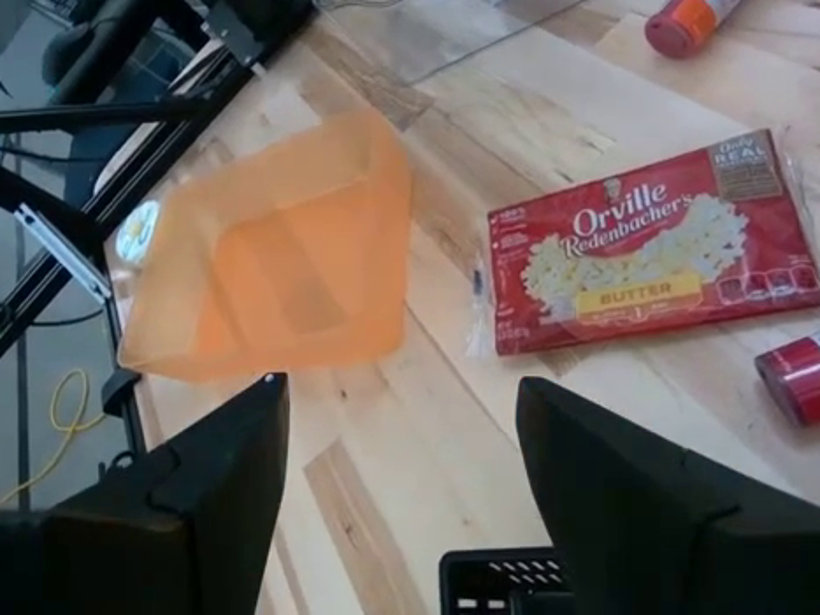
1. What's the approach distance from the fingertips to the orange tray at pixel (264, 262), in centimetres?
Looks like 42.4 centimetres.
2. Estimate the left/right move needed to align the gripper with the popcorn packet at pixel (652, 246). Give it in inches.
About 6.1 inches to the right.
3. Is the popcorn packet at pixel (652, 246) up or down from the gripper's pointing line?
Move the gripper down.
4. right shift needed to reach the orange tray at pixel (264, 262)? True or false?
false
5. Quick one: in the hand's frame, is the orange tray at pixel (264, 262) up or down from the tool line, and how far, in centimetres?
Move the gripper 10.1 centimetres down.
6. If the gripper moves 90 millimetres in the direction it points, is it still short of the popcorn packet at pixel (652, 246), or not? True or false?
true
